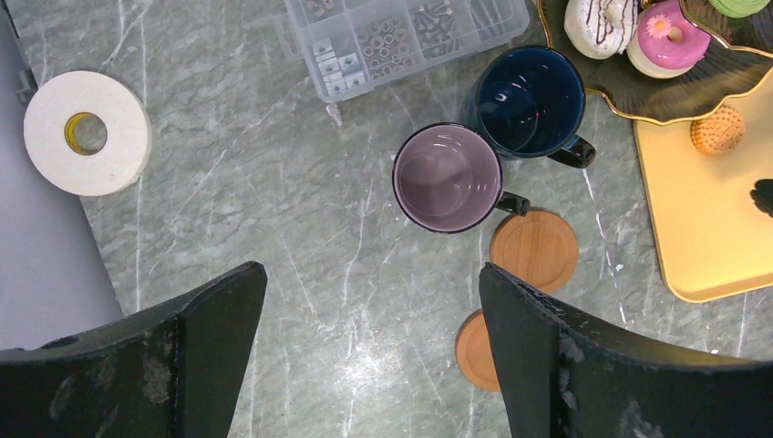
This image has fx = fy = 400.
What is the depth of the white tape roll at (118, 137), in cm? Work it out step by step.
Actual span ≈ 12.2 cm
Edges: (87, 71), (87, 196)
Apparent span = 196 - 71 = 125 px
Distance from the camera = focal length × actual span / apparent span = 400 × 12.2 / 125 = 39.0 cm
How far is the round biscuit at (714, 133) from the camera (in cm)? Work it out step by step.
Actual span ≈ 5.3 cm
Edges: (694, 145), (743, 118)
Apparent span = √((743 - 694)² + (145 - 118)²) = 56 px
Distance from the camera = focal length × actual span / apparent span = 400 × 5.3 / 56 = 37.9 cm
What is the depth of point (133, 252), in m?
0.404
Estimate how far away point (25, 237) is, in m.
0.367
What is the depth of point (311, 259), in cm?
40.7
